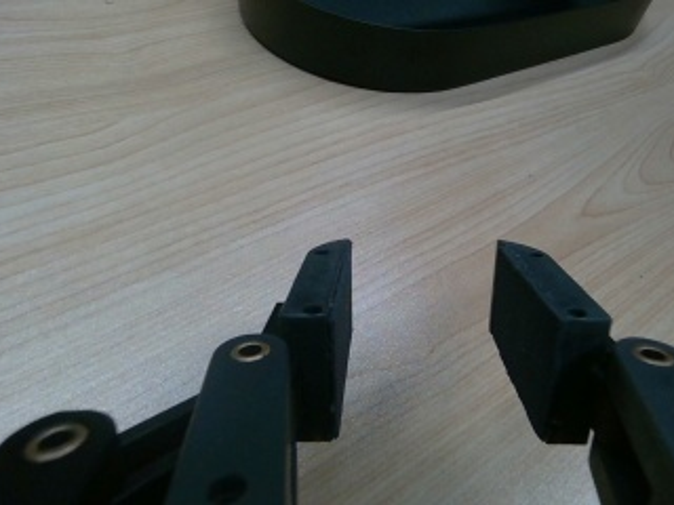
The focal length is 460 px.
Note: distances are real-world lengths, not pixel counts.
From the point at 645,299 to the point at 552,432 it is 4 inches.
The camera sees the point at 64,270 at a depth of 6 inches.
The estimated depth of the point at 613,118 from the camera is 9 inches.
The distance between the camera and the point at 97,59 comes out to 8 inches.
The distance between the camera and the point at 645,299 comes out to 6 inches.
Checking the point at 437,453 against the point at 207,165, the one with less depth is the point at 437,453.
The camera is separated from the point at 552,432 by 3 inches.
